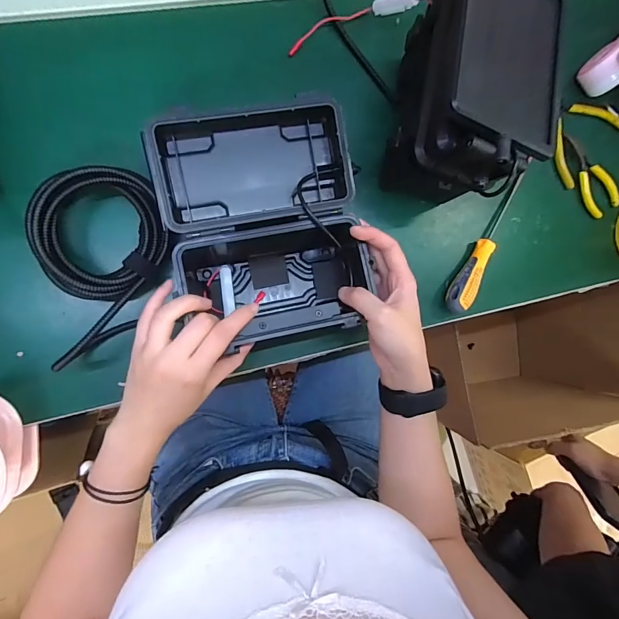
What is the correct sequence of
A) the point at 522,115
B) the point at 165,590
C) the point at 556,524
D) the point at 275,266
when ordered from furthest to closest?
the point at 556,524 > the point at 275,266 > the point at 522,115 > the point at 165,590

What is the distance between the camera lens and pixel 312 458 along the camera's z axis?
495mm

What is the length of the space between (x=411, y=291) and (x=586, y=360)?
2.990 ft

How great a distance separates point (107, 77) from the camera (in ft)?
1.455

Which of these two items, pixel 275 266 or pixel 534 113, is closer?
pixel 534 113

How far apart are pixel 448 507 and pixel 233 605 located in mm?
250

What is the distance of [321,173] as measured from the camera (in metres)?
0.394

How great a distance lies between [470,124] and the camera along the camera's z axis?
1.065 ft

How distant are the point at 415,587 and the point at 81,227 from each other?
17.00 inches

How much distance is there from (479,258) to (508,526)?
42.9 centimetres

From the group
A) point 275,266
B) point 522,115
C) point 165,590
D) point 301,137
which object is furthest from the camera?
point 275,266

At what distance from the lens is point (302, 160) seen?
38.7 cm

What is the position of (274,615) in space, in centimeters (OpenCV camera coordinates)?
(-1.9, 17.0, 21.7)

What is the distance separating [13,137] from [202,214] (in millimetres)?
238

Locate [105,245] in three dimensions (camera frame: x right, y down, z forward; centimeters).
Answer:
(-22.3, -7.0, 42.7)

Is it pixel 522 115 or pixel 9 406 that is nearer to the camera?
pixel 522 115

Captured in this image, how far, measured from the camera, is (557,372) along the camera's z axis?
1.103m

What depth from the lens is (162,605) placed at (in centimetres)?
22.7

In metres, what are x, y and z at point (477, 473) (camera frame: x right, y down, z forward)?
(0.493, 0.484, 1.151)

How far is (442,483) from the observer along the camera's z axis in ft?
1.273

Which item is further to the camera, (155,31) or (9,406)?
(155,31)

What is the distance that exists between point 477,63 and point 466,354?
99.9 centimetres

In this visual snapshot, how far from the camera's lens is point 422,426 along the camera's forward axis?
0.387 m
